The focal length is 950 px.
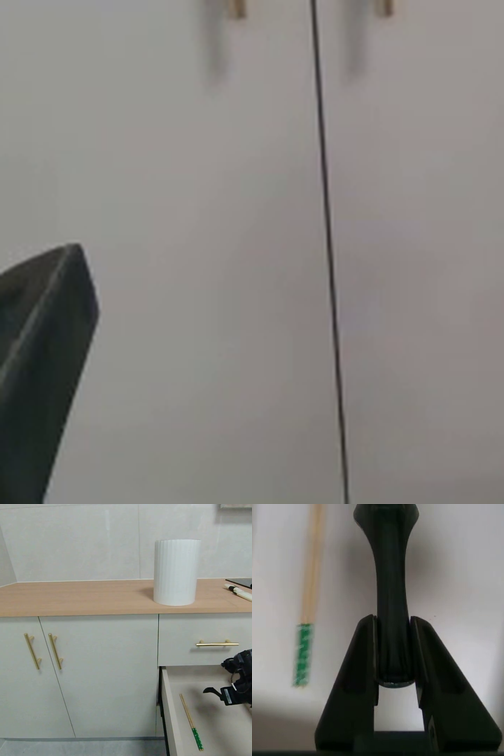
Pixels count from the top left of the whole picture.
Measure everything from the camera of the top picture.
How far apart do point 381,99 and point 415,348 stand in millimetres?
201

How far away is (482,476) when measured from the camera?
75.8 centimetres

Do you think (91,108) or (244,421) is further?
(244,421)

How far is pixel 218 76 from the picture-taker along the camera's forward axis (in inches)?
23.00

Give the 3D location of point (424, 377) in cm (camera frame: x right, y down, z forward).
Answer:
(13.1, 9.6, 70.5)

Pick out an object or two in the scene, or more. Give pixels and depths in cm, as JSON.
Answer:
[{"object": "cabinet doors", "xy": [319, 99], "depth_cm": 58.8}]

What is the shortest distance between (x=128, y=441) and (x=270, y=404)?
0.123 m

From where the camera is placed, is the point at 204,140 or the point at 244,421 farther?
the point at 244,421

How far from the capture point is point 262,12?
560 millimetres

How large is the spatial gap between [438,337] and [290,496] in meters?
0.210

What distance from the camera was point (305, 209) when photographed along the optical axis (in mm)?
630

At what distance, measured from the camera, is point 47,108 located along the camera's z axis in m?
0.609

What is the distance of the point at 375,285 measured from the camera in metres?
0.660

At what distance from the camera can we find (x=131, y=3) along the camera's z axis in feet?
1.857

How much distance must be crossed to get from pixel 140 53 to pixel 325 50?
0.360ft

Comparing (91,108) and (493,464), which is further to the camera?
(493,464)

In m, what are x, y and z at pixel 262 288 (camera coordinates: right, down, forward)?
(0.008, 0.026, 0.671)

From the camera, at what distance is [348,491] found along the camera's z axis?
78.1 centimetres
